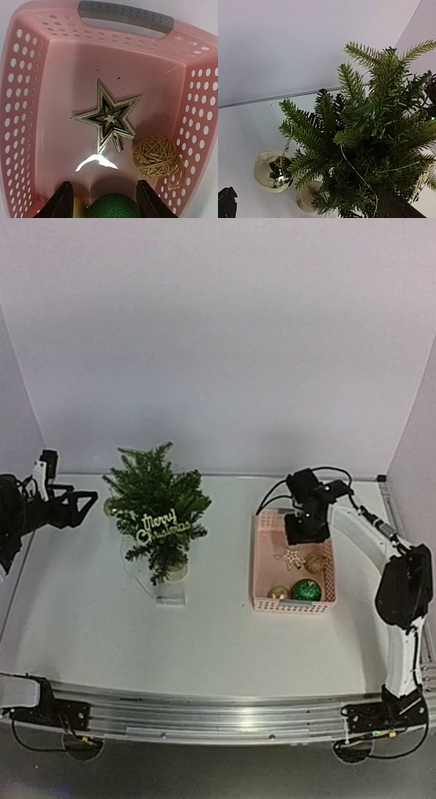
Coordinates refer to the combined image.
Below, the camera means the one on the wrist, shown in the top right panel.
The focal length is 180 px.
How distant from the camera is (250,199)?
0.370 metres

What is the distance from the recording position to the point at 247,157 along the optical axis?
442 millimetres

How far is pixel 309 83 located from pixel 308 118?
0.531 m

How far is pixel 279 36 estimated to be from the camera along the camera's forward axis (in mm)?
480

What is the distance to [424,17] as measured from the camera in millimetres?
715

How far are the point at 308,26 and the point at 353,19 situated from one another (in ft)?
0.575

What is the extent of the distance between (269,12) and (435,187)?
510 mm

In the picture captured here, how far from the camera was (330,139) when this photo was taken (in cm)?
21.9

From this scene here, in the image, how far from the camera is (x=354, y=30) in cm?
62.8

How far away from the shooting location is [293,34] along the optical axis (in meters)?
0.499

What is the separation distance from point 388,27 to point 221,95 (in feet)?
2.356

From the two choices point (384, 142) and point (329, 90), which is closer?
point (384, 142)

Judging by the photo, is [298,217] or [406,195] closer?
[406,195]

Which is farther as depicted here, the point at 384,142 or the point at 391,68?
the point at 384,142

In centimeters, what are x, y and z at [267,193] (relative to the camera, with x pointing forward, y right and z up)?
(39.8, -14.2, -20.8)

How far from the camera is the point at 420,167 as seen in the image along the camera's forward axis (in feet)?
0.597

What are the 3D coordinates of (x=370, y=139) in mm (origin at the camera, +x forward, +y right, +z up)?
(191, 47, -33)
